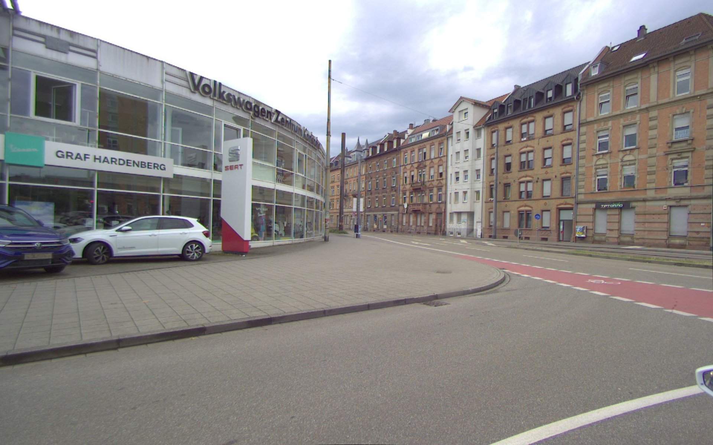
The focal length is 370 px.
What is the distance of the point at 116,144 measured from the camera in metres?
14.8

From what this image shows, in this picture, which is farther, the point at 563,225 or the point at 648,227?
the point at 563,225

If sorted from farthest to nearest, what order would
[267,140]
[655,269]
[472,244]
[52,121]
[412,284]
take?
[472,244]
[267,140]
[655,269]
[52,121]
[412,284]

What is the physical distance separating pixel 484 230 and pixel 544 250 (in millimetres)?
27179

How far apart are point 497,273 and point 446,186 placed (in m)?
44.5

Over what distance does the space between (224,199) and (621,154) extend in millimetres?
34622

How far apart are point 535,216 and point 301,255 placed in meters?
34.5

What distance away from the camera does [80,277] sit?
7851mm

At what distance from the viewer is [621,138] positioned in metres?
33.7

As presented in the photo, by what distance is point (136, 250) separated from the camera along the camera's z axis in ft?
36.2

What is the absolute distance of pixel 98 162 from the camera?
41.6 feet

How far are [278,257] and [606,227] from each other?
3341 cm

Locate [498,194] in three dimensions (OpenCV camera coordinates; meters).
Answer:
(17.36, -3.64, 45.63)

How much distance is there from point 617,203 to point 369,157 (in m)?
48.7

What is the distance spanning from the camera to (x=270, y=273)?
9.43 meters

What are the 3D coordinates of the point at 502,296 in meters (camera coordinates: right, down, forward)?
(3.16, 1.53, 8.10)

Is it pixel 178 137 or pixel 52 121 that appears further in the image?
pixel 178 137

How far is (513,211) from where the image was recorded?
43.5 metres

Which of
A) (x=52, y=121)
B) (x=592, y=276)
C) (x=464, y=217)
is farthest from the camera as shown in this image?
(x=464, y=217)

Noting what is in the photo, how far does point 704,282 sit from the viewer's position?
1029 cm

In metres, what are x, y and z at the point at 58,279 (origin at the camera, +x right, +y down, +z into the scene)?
(-6.15, 1.08, 7.47)

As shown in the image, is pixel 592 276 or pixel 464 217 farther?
pixel 464 217

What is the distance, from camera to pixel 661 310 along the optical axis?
685 centimetres
